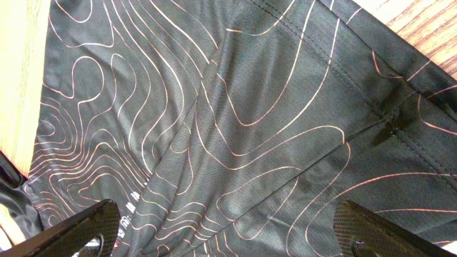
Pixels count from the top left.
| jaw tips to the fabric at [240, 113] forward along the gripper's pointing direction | 8cm. |
